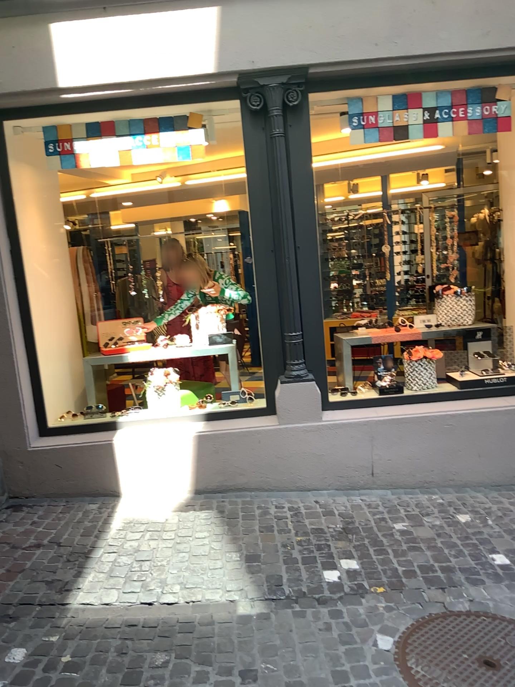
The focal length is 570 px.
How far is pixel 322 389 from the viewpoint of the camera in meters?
4.07

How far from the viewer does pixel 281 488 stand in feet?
13.1

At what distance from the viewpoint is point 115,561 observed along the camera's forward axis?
124 inches

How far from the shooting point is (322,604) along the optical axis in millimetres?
2711

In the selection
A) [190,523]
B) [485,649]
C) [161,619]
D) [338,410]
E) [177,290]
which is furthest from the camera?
[177,290]

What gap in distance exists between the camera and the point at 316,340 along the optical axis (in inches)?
159

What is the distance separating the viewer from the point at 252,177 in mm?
3742

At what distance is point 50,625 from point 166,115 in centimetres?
303

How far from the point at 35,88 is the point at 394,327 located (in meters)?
3.01

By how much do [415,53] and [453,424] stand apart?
2428 millimetres

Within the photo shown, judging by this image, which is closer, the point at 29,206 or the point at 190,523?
the point at 190,523

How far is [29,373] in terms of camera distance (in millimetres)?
3941

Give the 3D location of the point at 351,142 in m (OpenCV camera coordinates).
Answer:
(0.63, -1.35, 3.86)

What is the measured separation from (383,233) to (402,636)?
2.97m

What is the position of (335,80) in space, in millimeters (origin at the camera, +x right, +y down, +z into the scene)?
(500, -1700, 3723)

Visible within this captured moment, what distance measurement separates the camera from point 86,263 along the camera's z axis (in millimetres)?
4840

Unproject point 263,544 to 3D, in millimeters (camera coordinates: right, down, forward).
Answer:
(25, 1169, 3287)

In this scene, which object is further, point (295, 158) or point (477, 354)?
point (477, 354)

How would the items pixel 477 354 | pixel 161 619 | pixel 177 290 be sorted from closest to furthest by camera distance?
pixel 161 619
pixel 477 354
pixel 177 290

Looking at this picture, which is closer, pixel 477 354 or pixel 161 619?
pixel 161 619

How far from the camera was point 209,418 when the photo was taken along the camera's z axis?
4.07 metres

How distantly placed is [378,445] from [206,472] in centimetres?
121

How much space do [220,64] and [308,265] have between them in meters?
1.38
